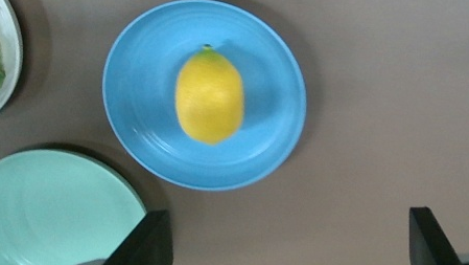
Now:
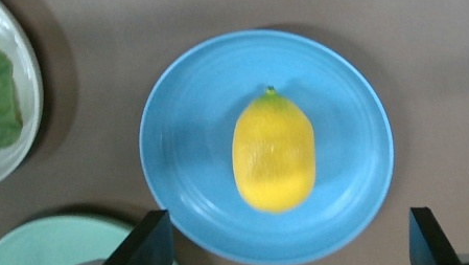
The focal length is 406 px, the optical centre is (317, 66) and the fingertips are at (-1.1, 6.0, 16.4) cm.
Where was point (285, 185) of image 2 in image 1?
[215, 121]
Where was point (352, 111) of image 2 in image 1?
[275, 68]
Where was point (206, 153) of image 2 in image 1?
[159, 100]
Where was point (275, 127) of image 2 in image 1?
[208, 74]
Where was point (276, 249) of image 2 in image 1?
[211, 177]
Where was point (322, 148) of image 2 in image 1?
[251, 95]
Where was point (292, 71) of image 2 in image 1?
[228, 34]
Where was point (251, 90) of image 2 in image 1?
[194, 48]
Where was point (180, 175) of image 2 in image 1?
[137, 117]
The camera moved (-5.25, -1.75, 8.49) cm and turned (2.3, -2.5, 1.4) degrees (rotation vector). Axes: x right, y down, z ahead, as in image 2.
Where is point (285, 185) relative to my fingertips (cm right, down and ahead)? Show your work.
Same point in image 1: (215, 121)
Lens distortion: small
Without the rotation = (215, 121) rotated by (-2.3, 2.5, -1.4) degrees = (235, 139)
Shift in x = 235 − 285 = -50 px
Pixels from centre = 235 − 317 = -82 px
Depth = (focal length × move right − pixels from centre × move ahead) ÷ shift = (406 × (-5.25) − (-82) × 8.49) ÷ (-50) = (-2131.5 − (-696.18)) ÷ (-50) = -1435.32 ÷ (-50) = 28.7 cm
Right of the camera = (x − centre x) × depth ÷ focal length = (285 − 317) × 28.7 ÷ 406 = -2.3 cm
Down from the camera = (y − centre y) × depth ÷ focal length = (185 − 66) × 28.7 ÷ 406 = 8.4 cm
Offset = (right, down, depth) − fingertips = (-2.3, 8.4, 28.7) − (-1.1, 6.0, 16.4) = (-1.2, 2.4, 12.3) cm
Is that point where the fingertips would close? no
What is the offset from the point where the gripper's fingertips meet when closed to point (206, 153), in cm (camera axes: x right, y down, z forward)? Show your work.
Same point in image 1: (159, 100)
Lens distortion: small
Without the rotation = (159, 100) rotated by (-2.3, 2.5, -1.4) degrees = (179, 119)
Shift in y = 119 − 153 = -34 px
Pixels from centre = 119 − 66 = 53 px
Depth = (focal length × move down − pixels from centre × move ahead) ÷ shift = (406 × (-1.75) − 53 × 8.49) ÷ (-34) = (-710.5 − 449.97) ÷ (-34) = -1160.47 ÷ (-34) = 34.1 cm
Right of the camera = (x − centre x) × depth ÷ focal length = (206 − 317) × 34.1 ÷ 406 = -9.3 cm
Down from the camera = (y − centre y) × depth ÷ focal length = (153 − 66) × 34.1 ÷ 406 = 7.3 cm
Offset = (right, down, depth) − fingertips = (-9.3, 7.3, 34.1) − (-1.1, 6.0, 16.4) = (-8.2, 1.3, 17.7) cm
Is that point where the fingertips would close? no
